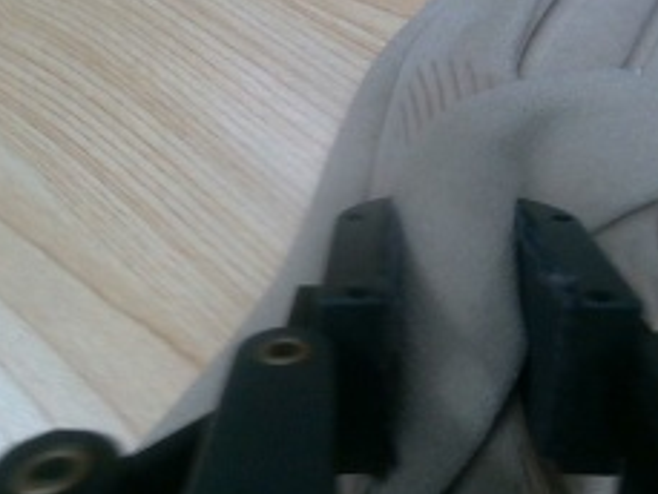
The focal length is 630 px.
1. How far is the beige glove at (558, 127) from me, looking through this camera?
10.4 centimetres
2. What's the depth of the surface at (587, 159) in this frame?
10.1 centimetres
3. Camera distance of the surface at (73, 377)?
11.5 centimetres
4. Order the surface at (280, 371) and the surface at (119, 33) by distance to the camera: which is closest?
The surface at (280, 371)
5. From the camera, how far is the surface at (268, 35)?
14.6 centimetres
6. Looking at this photo, what's the depth of the surface at (380, 165)?
11.0 centimetres
7. Compute the norm of the vector from the surface at (280, 371) to the surface at (73, 377).
6.3 centimetres
8. Could you tell me how far apart the beige glove at (558, 127) and the surface at (555, 193) really are?
1.3 centimetres
